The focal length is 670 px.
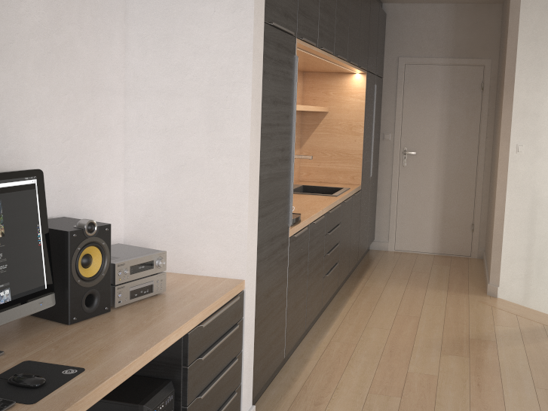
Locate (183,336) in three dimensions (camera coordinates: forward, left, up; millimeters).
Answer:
(2424, 323, -468)

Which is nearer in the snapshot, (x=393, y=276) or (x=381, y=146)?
(x=393, y=276)

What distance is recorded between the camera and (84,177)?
2.78 metres

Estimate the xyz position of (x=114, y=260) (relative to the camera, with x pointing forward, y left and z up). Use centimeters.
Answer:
(254, 60, -21)

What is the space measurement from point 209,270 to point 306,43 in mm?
1500

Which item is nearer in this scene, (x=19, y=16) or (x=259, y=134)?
(x=19, y=16)

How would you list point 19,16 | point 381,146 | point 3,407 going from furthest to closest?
point 381,146, point 19,16, point 3,407

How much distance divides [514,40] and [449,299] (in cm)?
220

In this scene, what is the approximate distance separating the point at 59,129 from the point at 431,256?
5321mm

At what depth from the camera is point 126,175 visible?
310cm

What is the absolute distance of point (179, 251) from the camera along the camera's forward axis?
3.07 metres

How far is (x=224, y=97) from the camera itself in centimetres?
292

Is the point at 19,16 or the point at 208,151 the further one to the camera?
the point at 208,151

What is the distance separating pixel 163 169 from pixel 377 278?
3.55m

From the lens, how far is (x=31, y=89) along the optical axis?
7.92 ft

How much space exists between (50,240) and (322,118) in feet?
13.7

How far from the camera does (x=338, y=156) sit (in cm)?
620

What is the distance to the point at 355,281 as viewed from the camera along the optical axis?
19.8ft

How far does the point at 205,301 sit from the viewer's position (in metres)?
2.65

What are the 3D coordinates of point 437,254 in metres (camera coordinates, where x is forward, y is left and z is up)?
(7.28, -1.80, -0.53)

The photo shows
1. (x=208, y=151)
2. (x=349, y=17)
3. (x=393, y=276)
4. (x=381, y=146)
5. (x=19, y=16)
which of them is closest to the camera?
(x=19, y=16)

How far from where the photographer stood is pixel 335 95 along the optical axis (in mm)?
6139

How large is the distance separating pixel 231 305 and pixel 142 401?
684mm
